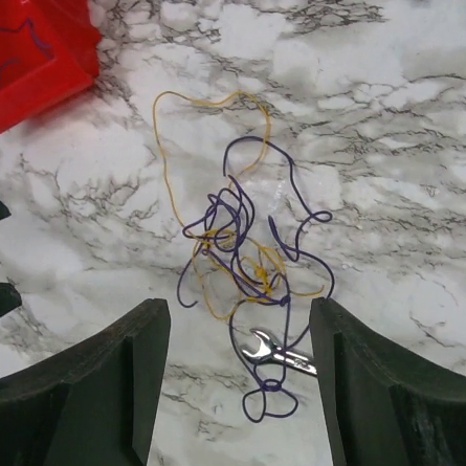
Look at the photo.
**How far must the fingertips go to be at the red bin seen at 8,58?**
approximately 387 millimeters

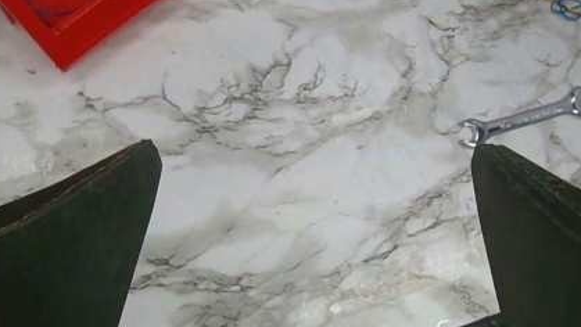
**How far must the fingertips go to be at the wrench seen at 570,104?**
approximately 406 millimeters

